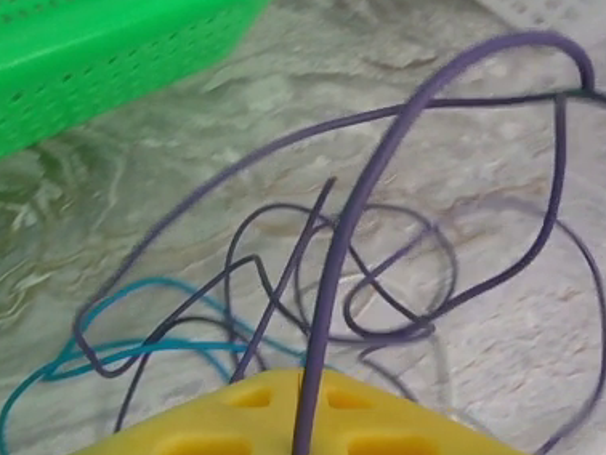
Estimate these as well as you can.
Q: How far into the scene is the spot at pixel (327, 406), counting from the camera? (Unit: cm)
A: 8 centimetres
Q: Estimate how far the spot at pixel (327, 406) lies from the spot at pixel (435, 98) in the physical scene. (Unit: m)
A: 0.23 metres
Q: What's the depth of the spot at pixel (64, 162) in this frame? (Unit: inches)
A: 9 inches
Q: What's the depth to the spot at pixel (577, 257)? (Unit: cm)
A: 27 centimetres
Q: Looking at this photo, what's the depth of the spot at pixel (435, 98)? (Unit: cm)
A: 29 centimetres
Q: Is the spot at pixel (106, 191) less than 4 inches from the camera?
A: no
